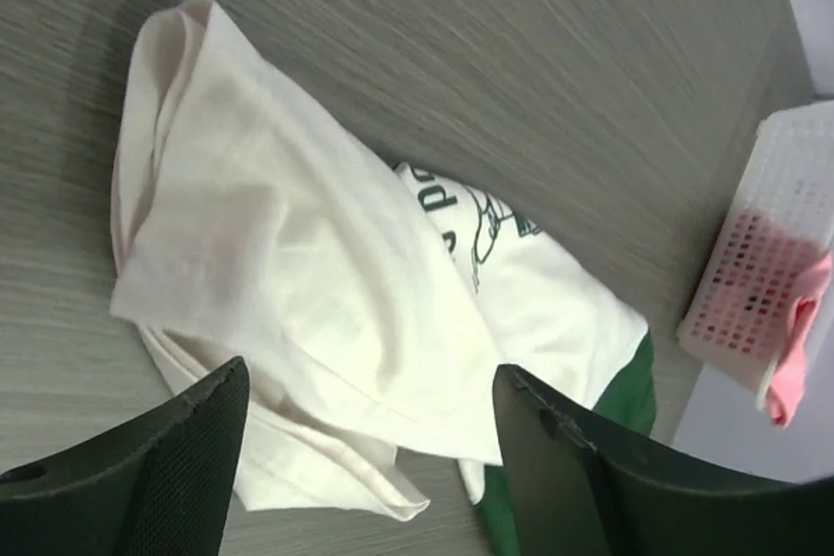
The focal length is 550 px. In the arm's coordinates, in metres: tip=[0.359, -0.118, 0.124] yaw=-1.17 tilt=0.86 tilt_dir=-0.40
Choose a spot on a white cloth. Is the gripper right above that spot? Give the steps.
White cloth: pixel (272, 245)
Where the gripper would land: (248, 305)
Offset right in the image ~ 0.014 m
Offset up in the image ~ 0.019 m
Image right, in the arm's axes = (cos(yaw), sin(yaw)) = (cos(-1.17), sin(-1.17)) = (0.390, -0.921)
Image up, in the arm's axes = (-sin(yaw), cos(yaw)) = (0.921, 0.390)
Move = offset right * image right + offset up * image up = 0.014 * (0.390, -0.921) + 0.019 * (0.921, 0.390) = (0.023, -0.005) m
Goal = tip + move = (0.359, -0.118) + (0.023, -0.005) = (0.382, -0.123) m
Length of the move = sqrt(0.023**2 + (-0.005)**2) = 0.024 m
Lined up (within 0.02 m)? 0.024 >= 0.02, so no
